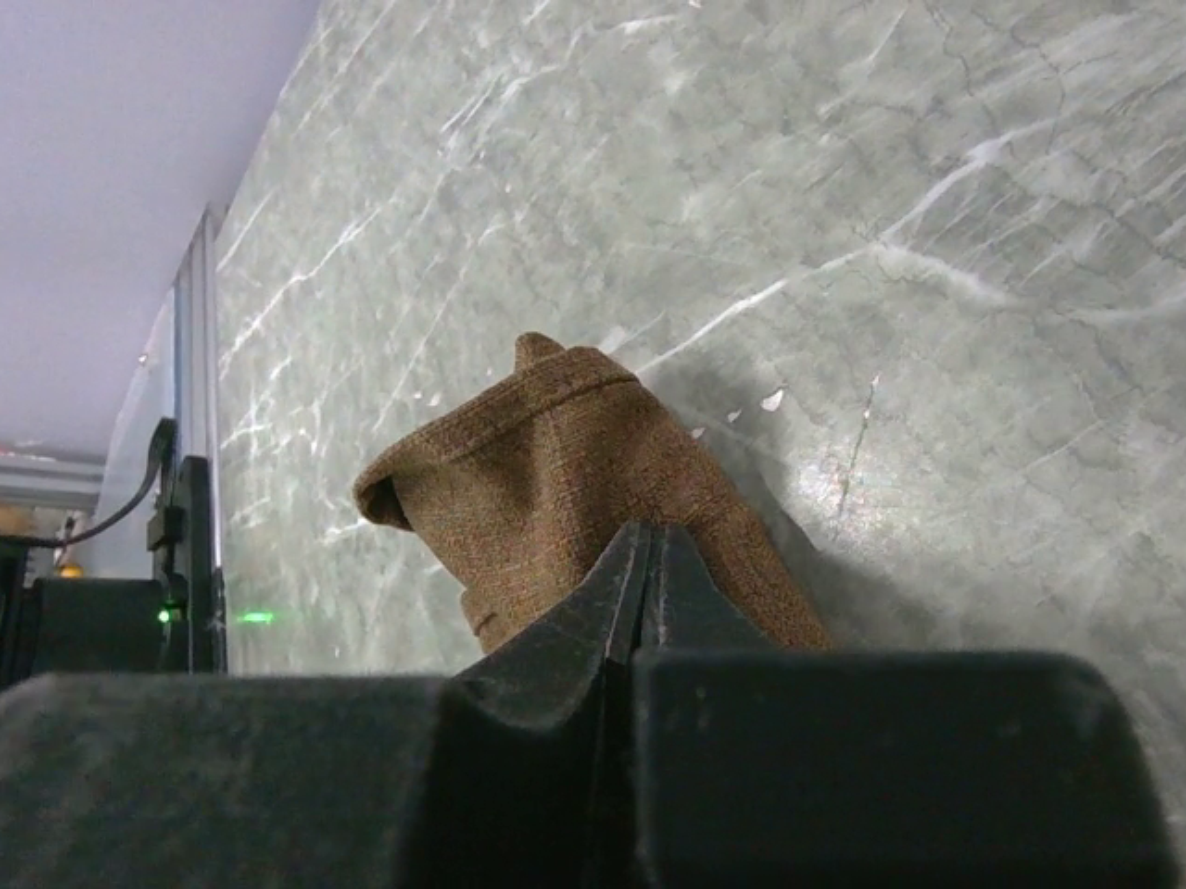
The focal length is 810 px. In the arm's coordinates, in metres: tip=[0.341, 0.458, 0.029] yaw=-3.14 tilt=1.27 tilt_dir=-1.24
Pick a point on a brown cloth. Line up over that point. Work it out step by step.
Brown cloth: pixel (558, 458)
Spot straight below the gripper: (729, 550)
Error right in the image ≈ -0.014 m
Error up in the image ≈ 0.016 m
Image right, in the arm's axes = (cos(yaw), sin(yaw)) = (cos(-3.14), sin(-3.14)) = (-1.000, -0.002)
Image up, in the arm's axes = (-sin(yaw), cos(yaw)) = (0.002, -1.000)
Move = error right · image right + error up · image up = -0.014 · (-1.000, -0.002) + 0.016 · (0.002, -1.000) = (0.014, -0.016) m
New position = tip + move = (0.341, 0.458) + (0.014, -0.016) = (0.355, 0.442) m
Distance to move = √(0.014² + (-0.016)²) = 0.021 m
Already lined up (within 0.02 m)? 0.021 ≥ 0.02, so no
